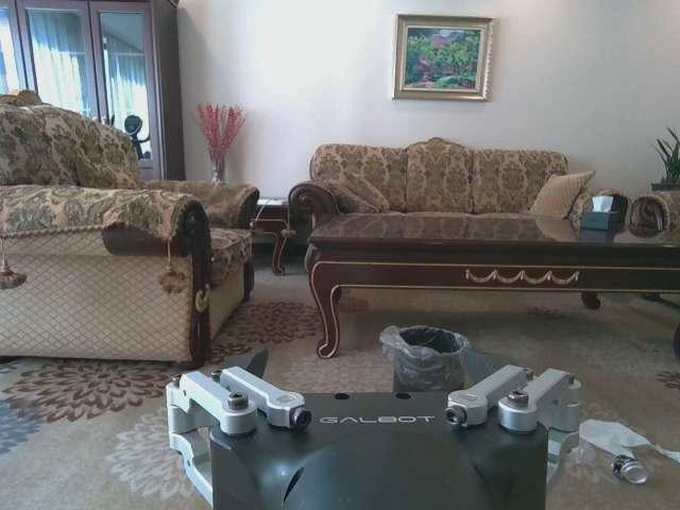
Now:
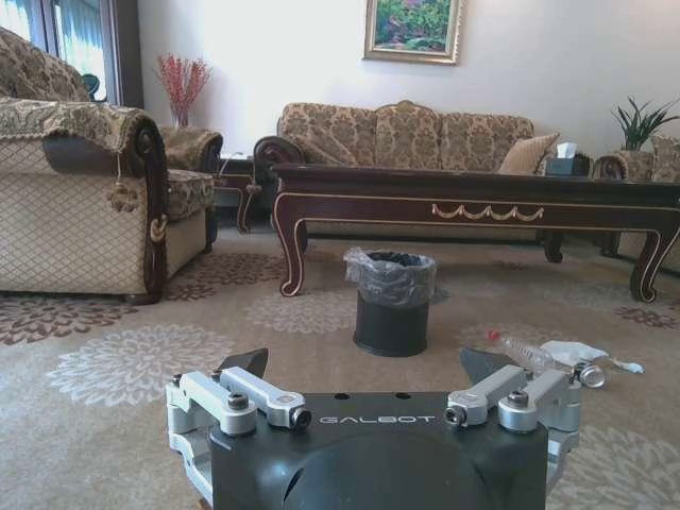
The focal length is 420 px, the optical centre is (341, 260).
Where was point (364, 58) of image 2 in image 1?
[395, 98]
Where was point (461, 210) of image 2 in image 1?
[495, 275]
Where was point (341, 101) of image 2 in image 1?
[372, 138]
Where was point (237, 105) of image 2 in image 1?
[271, 146]
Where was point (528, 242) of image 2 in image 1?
hidden
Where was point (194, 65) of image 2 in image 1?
[231, 111]
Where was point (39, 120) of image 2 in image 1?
[100, 213]
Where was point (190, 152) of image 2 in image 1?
[230, 210]
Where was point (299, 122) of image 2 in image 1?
[331, 164]
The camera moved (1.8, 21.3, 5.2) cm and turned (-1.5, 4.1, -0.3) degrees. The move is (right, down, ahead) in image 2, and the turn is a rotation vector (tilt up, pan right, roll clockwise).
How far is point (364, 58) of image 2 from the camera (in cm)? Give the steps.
In image 1: (395, 98)
Lens distortion: small
Corrected for the turn = (395, 98) rotated by (1.5, -4.1, 0.3) degrees = (366, 87)
Parallax in y = 87 - 58 = 29 px
Pixels from centre = 87 - 260 = -173 px
Depth = (focal length · move down - pixels from centre · move ahead) / parallax = (420 · 21.3 - (-173) · 5.2) / 29 = (8946 - (-899.6)) / 29 = 9845.6 / 29 = 339.5 cm
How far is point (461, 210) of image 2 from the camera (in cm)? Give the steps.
In image 1: (495, 275)
Lens distortion: small
Corrected for the turn = (495, 275) rotated by (1.5, -4.1, 0.3) degrees = (462, 264)
Parallax in y = 264 - 210 = 54 px
Pixels from centre = 264 - 260 = 4 px
Depth = (focal length · move down - pixels from centre · move ahead) / parallax = (420 · 21.3 - 4 · 5.2) / 54 = (8946 - 20.8) / 54 = 8925.2 / 54 = 165.3 cm
